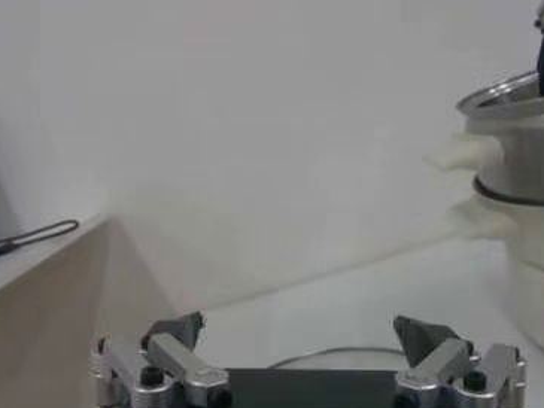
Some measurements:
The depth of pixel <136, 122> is 0.743 m.
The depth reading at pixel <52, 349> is 0.831 m.
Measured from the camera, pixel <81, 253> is 0.793 m away.
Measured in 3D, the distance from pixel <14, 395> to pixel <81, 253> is 0.296 m.
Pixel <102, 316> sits 0.814 m from the camera.
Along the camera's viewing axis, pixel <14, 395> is 0.854 m out.
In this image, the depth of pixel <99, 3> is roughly 0.712 m.
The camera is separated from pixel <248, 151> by 0.736 m.
